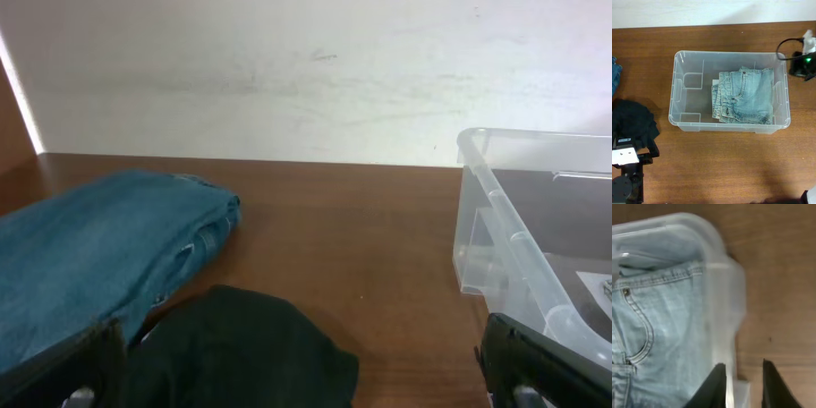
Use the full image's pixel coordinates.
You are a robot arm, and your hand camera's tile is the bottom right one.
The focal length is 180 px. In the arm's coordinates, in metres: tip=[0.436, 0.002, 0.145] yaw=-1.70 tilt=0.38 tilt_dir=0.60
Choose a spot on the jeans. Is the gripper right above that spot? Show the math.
Jeans: pixel (653, 329)
Going straight down, the gripper lands at: (768, 315)
Error right in the image ≈ -0.151 m
Error up in the image ≈ -0.022 m
Image right, in the arm's axes = (cos(yaw), sin(yaw)) = (cos(-1.70), sin(-1.70)) = (-0.129, -0.992)
Image up, in the arm's axes = (-sin(yaw), cos(yaw)) = (0.992, -0.129)
Move = error right × image right + error up × image up = -0.151 × (-0.129, -0.992) + (-0.022) × (0.992, -0.129) = (-0.002, 0.153) m
Target = tip + move = (0.436, 0.002) + (-0.002, 0.153) = (0.434, 0.155) m
Distance to move = √((-0.002)² + 0.153²) = 0.153 m
Lined up (within 0.02 m)? 0.153 ≥ 0.02, so no
